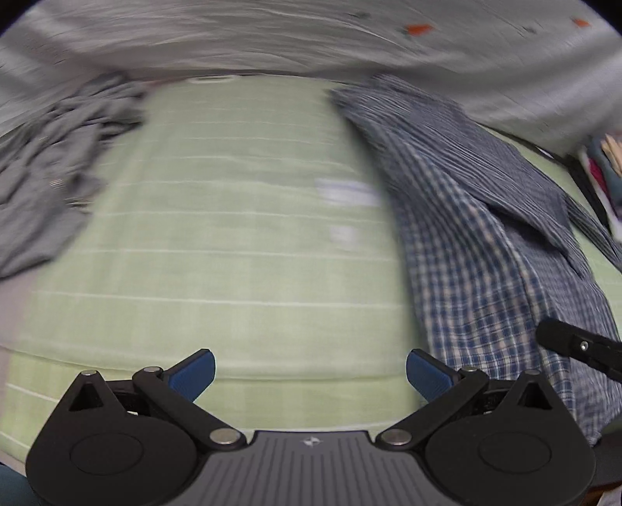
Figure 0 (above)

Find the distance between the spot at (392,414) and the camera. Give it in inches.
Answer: The camera is 7.3 in from the spot at (392,414).
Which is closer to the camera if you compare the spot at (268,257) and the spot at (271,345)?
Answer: The spot at (271,345) is nearer the lens.
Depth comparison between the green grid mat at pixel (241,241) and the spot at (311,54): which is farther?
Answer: The farther one is the spot at (311,54).
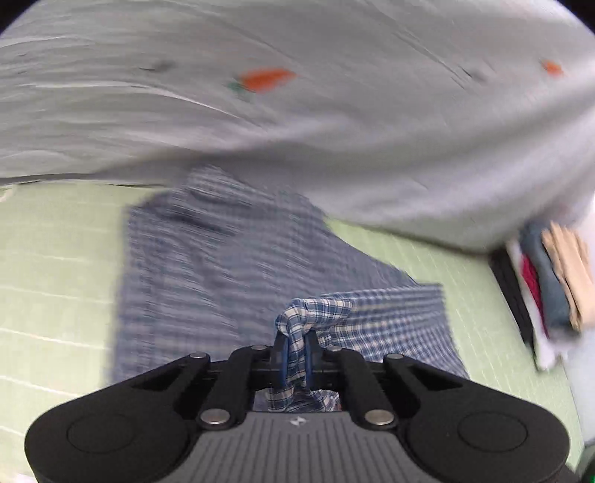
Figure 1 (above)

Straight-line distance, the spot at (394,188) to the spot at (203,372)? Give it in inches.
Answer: roughly 16.4 in
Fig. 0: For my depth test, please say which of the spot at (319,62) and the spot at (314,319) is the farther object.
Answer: The spot at (319,62) is the farther one.
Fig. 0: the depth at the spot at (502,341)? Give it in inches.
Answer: I'd say 7.7 in.
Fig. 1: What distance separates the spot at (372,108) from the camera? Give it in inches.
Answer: 12.4 in from the camera.
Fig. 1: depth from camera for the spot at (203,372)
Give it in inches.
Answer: I'd say 3.3 in.
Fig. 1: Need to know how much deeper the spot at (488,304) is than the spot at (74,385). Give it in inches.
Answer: That's about 11.5 in.
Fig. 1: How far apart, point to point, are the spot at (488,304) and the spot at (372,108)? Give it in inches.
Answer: My estimate is 15.7 in.
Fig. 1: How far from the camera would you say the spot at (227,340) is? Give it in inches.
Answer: It's about 7.7 in away.
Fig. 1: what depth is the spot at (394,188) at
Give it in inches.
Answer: Around 16.5 in.
